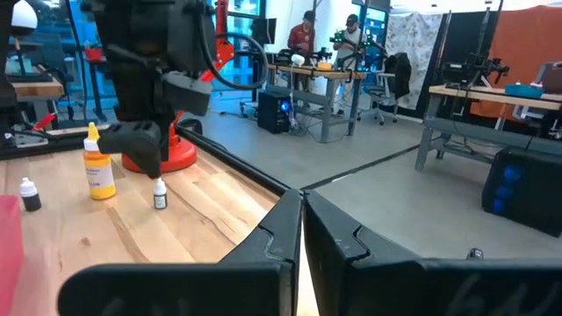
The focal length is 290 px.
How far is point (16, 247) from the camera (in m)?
0.30
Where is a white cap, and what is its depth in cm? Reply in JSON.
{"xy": [28, 190], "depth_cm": 39.9}
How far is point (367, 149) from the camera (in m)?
3.13
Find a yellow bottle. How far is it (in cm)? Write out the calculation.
Pixel: (97, 161)
Opposite edges: (90, 123), (104, 199)
Apparent size = sqrt((104 - 90)**2 + (199 - 123)**2) = 77 px
Real size ~ 11.9 cm
Depth = focal length * real size / apparent size = 290 * 11.9 / 77 = 44.8 cm
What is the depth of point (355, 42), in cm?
315.7
